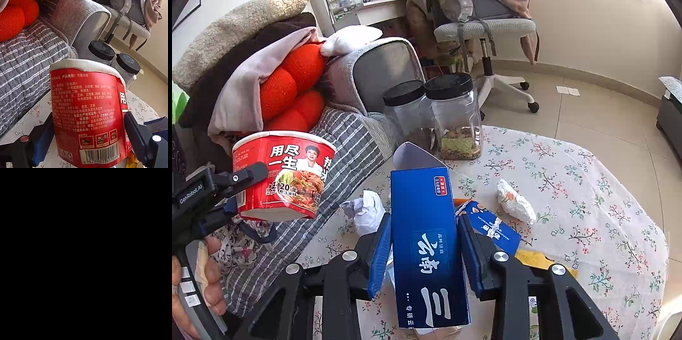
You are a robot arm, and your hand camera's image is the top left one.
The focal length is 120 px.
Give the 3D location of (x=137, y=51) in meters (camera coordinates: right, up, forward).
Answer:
(0.789, 0.481, 1.655)

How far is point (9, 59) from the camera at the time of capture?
230 mm

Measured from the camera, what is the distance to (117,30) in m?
1.650

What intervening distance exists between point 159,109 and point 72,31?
1.143 m

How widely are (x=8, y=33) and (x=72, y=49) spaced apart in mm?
213

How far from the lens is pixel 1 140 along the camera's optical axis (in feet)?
0.705

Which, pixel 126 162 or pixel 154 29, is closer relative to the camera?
pixel 126 162

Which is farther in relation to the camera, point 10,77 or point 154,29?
point 154,29

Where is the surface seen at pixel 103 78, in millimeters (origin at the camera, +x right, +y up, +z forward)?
(17, 4, 101)

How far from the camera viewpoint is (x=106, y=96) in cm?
9.8

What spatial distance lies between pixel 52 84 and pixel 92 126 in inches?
1.93

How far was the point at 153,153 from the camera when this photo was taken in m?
0.060

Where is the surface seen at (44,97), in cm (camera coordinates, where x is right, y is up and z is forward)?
(-11.7, -4.1, 35.3)

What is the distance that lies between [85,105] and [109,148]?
0.135 ft

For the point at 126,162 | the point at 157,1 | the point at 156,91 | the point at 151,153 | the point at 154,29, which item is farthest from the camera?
the point at 154,29

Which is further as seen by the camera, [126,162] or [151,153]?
[126,162]

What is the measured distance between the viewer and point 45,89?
0.359 meters

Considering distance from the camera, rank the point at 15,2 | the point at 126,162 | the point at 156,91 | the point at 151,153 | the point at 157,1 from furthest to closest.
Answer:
the point at 156,91 > the point at 157,1 > the point at 126,162 > the point at 15,2 > the point at 151,153

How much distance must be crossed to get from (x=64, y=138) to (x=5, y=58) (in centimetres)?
22.9

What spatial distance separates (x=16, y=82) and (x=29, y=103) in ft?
0.307

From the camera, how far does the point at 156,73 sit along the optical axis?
64.30 inches

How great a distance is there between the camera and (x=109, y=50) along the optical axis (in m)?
0.396

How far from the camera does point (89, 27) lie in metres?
0.381
